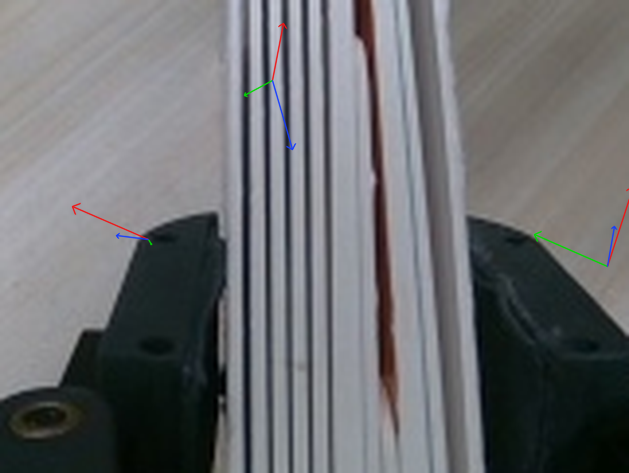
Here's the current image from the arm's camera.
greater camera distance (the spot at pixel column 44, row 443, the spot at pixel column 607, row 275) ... spot at pixel column 607, row 275
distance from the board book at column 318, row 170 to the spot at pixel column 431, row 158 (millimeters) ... 12
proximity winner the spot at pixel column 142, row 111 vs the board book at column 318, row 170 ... board book at column 318, row 170
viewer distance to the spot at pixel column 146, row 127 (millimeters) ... 227
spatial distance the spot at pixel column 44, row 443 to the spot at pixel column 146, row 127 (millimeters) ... 168
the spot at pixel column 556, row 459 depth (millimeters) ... 79
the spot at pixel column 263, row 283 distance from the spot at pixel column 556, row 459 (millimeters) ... 31
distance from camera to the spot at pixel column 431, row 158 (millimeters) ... 91
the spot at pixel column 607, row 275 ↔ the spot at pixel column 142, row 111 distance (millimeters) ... 130
